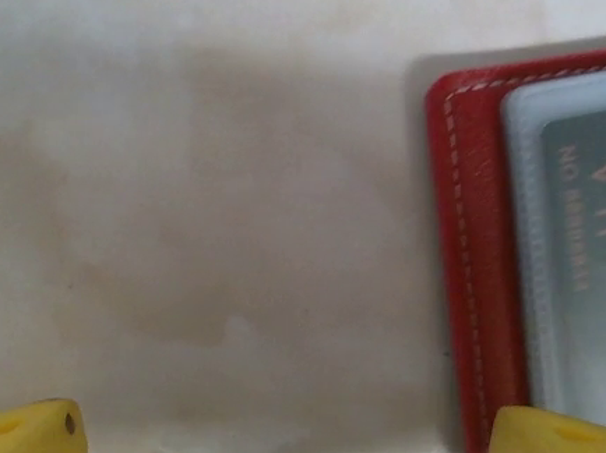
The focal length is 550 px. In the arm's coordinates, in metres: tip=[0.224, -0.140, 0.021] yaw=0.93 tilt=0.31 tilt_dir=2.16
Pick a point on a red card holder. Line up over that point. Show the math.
Red card holder: at (468, 159)
Going straight down, the gripper lands at: (281, 393)
Error right in the image: about 0.034 m
Error up in the image: about 0.045 m
Image right, in the arm's axes = (cos(yaw), sin(yaw)) = (cos(0.93), sin(0.93)) = (0.598, 0.802)
Image up, in the arm's axes = (-sin(yaw), cos(yaw)) = (-0.802, 0.598)
Move = error right * image right + error up * image up = 0.034 * (0.598, 0.802) + 0.045 * (-0.802, 0.598) = (-0.016, 0.054) m
Target = tip + move = (0.224, -0.140) + (-0.016, 0.054) = (0.208, -0.086) m
Length of the move = sqrt((-0.016)^2 + 0.054^2) = 0.056 m
Lined up to begin with (within 0.02 m)? 0.056 >= 0.02, so no
